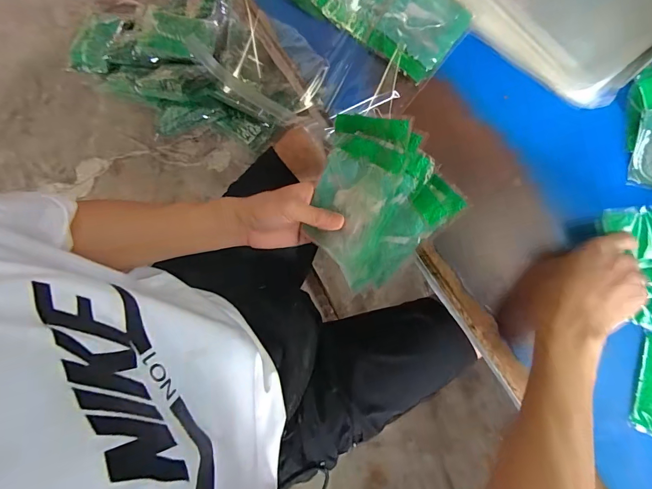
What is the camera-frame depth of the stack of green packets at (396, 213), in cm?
38.4
